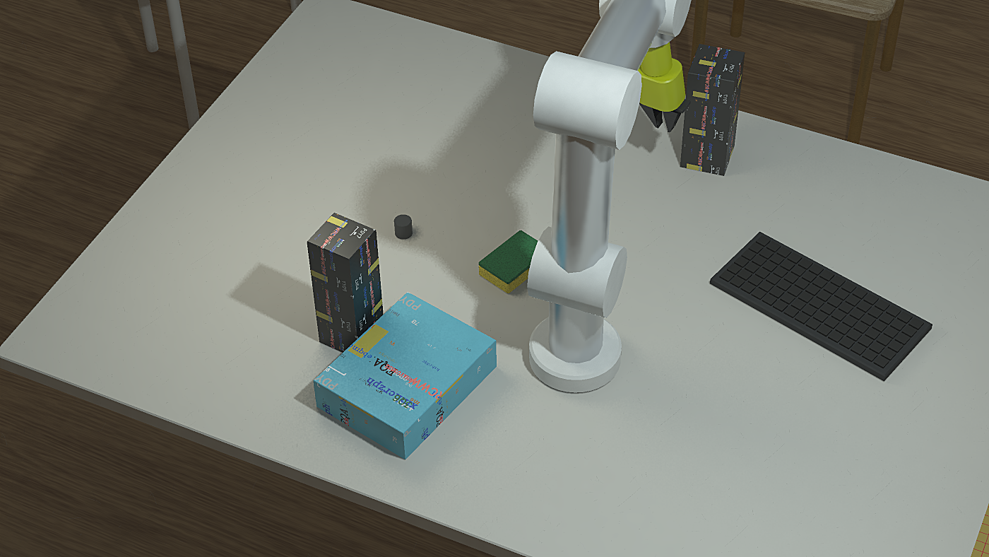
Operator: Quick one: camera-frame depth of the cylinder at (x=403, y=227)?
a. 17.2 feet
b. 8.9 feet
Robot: b
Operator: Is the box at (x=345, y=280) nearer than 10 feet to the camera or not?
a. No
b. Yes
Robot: b
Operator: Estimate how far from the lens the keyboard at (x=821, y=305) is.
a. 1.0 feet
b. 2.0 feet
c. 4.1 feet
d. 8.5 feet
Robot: d
